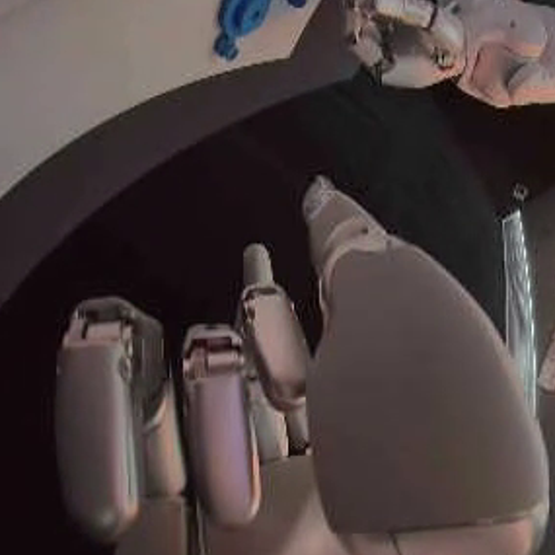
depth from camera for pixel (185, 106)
Roughly 296 mm
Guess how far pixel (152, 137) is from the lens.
Roughly 286 mm
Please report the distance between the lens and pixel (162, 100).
Roughly 256 mm
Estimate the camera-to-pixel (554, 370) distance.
Roughly 277 mm
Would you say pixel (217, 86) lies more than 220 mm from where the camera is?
Yes
